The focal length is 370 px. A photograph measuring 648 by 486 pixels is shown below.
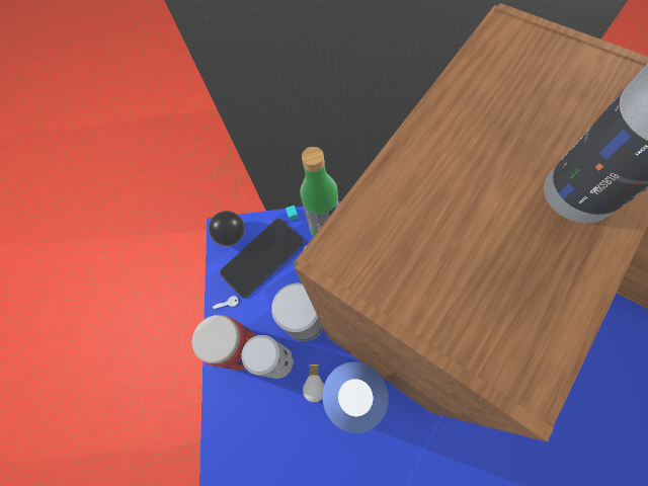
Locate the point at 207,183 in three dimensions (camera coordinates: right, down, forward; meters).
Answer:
(-0.540, -0.274, 1.704)

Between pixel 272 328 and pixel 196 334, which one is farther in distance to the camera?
pixel 272 328

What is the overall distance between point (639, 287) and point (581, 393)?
19.0 cm

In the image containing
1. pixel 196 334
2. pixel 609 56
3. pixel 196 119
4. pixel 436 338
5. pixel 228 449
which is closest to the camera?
pixel 436 338

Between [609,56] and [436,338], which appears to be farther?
[609,56]

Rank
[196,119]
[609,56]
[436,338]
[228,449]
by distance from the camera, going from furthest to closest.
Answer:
[196,119], [228,449], [609,56], [436,338]

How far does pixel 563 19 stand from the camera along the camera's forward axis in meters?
0.81

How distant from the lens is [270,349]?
503mm

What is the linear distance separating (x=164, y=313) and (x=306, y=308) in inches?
44.81

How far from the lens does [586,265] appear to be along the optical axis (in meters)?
0.27

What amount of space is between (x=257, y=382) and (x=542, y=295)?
19.07 inches

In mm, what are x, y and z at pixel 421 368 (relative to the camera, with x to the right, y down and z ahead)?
(78, 100, 294)

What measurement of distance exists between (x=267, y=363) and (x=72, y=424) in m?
1.30

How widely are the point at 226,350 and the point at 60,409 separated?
4.254 ft

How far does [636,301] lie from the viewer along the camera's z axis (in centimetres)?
61.1

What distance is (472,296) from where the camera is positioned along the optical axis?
26.5 cm

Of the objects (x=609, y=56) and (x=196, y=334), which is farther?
(x=196, y=334)

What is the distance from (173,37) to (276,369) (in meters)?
2.21

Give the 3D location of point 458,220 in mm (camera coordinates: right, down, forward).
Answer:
(105, -18, 288)

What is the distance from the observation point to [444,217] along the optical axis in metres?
0.29

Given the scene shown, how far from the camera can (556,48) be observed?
346 mm

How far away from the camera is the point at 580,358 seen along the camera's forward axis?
0.24 meters

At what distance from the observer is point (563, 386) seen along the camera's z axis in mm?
239
